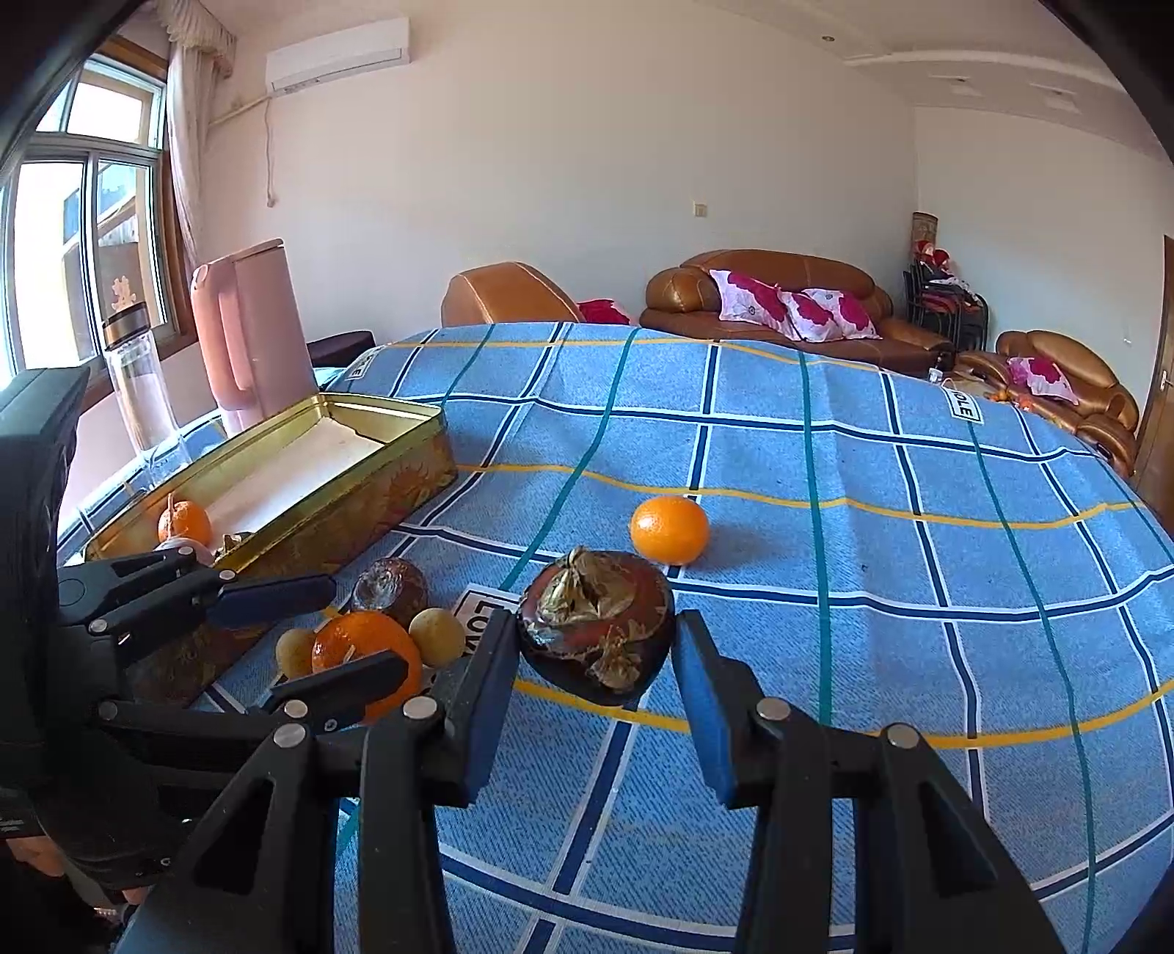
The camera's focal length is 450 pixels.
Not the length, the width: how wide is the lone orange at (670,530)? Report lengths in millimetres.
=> About 41 millimetres.
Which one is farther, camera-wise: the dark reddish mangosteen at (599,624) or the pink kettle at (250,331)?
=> The pink kettle.
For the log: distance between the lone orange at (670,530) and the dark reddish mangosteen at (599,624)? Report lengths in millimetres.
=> They're about 120 millimetres apart.
